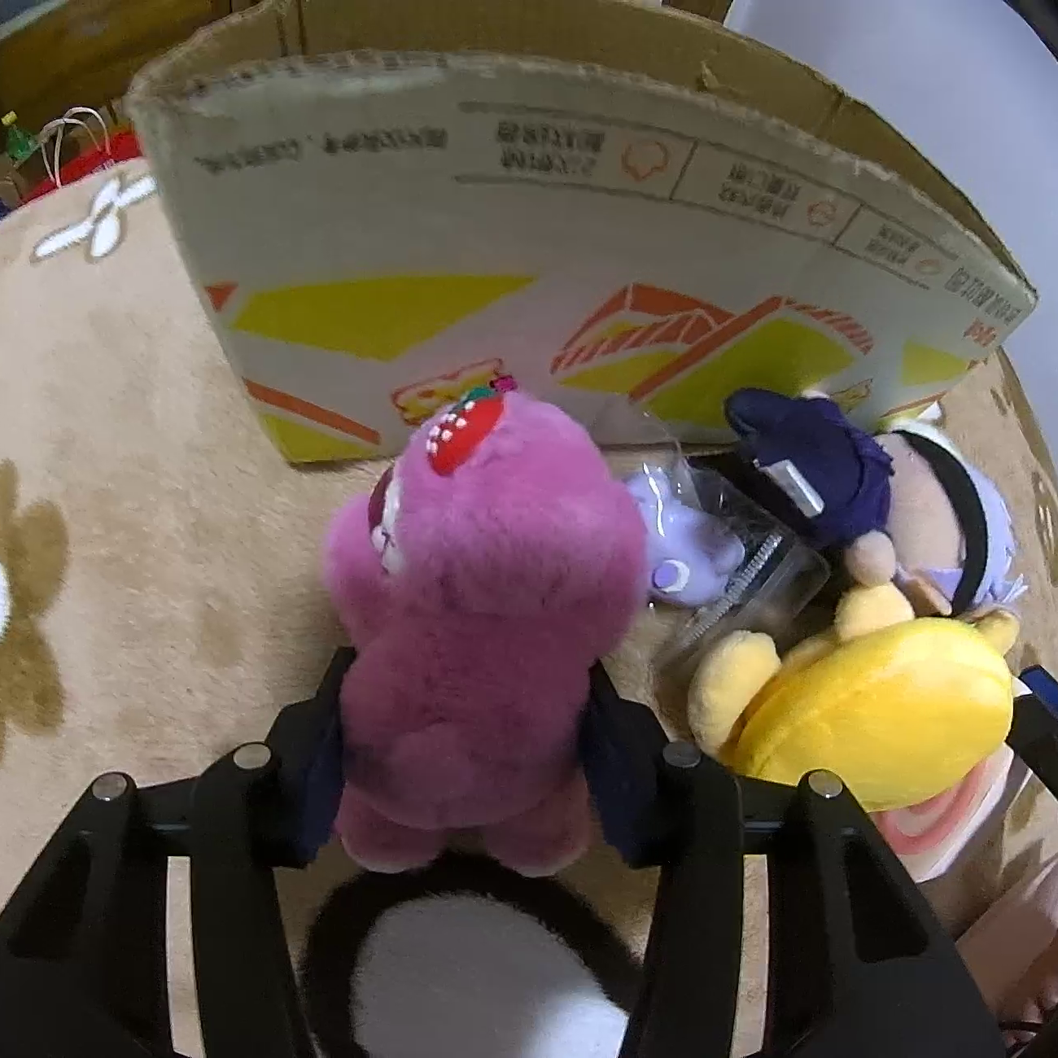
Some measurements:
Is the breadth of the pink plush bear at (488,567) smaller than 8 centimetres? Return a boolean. true
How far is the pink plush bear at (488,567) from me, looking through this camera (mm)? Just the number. 87
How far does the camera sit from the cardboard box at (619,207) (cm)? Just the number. 6.6
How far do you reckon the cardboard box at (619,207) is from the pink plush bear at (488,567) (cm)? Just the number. 6.6
